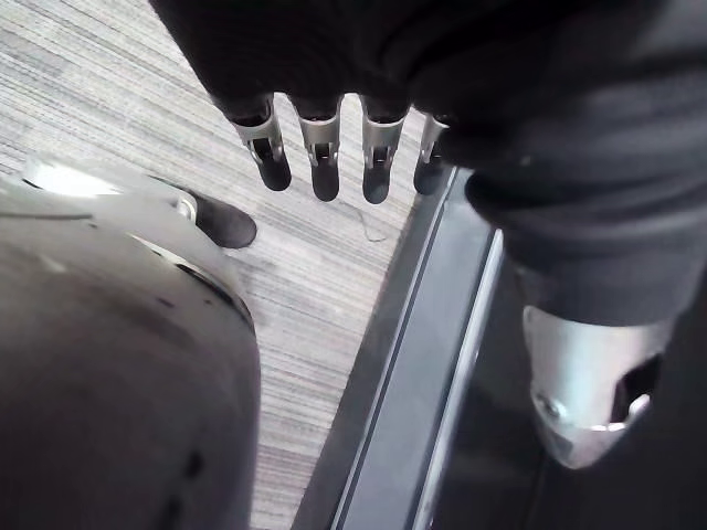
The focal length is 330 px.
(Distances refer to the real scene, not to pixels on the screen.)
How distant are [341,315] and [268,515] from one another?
336 mm

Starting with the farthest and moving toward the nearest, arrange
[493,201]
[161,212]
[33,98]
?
[33,98]
[161,212]
[493,201]

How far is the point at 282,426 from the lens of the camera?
1.805 feet

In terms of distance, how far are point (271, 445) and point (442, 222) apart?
45.0cm

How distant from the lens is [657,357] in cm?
7.6

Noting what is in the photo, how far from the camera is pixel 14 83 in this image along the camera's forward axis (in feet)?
1.488

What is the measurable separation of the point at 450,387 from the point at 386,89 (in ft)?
1.633

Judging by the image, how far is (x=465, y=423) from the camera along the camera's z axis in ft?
1.707

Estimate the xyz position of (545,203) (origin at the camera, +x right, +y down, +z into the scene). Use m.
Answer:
(0.033, -0.013, 0.062)

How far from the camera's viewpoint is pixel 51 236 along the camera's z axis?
9.4 centimetres

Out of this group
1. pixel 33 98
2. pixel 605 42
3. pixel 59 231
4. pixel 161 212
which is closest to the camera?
pixel 605 42

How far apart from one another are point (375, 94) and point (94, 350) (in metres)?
0.089

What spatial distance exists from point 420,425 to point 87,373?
49.8 cm

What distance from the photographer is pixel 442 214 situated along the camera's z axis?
531 mm

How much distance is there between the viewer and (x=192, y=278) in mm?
145

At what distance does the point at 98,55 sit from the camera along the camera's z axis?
0.492 metres

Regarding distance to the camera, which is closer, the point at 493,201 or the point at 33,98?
the point at 493,201

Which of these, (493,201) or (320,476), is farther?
(320,476)

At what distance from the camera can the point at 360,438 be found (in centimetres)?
47.8

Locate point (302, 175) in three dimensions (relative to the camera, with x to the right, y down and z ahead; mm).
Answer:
(-108, -175, 592)

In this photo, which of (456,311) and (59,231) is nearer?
(59,231)

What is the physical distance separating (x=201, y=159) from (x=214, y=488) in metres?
0.557

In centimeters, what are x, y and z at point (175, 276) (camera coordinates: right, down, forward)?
(-7.3, 0.1, 13.0)
